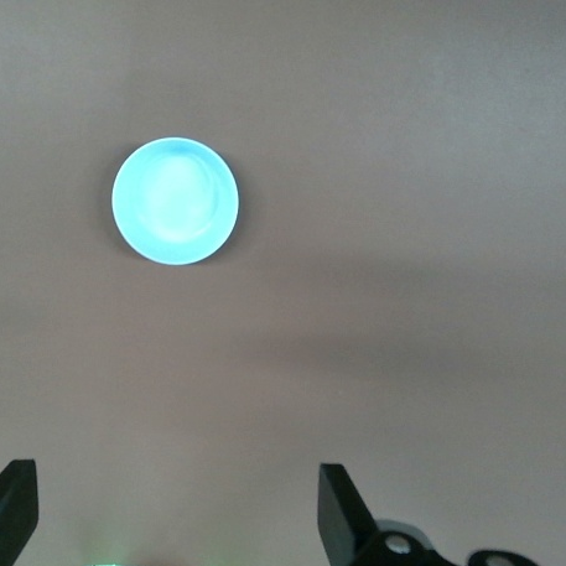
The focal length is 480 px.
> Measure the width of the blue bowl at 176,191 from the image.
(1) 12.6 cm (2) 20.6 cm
1
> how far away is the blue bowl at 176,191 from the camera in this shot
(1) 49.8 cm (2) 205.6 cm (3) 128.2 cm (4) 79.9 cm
1
